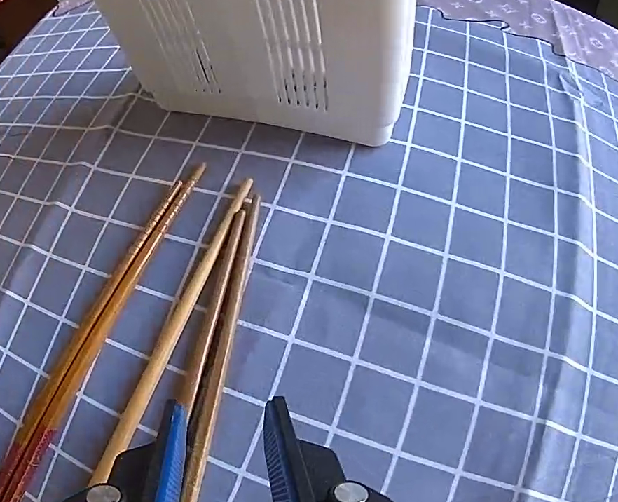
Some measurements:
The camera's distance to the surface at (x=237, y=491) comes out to 0.140 metres.
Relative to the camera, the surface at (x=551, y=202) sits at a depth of 0.188 metres.
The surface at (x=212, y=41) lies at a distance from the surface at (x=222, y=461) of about 0.171 metres.
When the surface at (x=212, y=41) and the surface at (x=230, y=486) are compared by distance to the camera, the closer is the surface at (x=230, y=486).
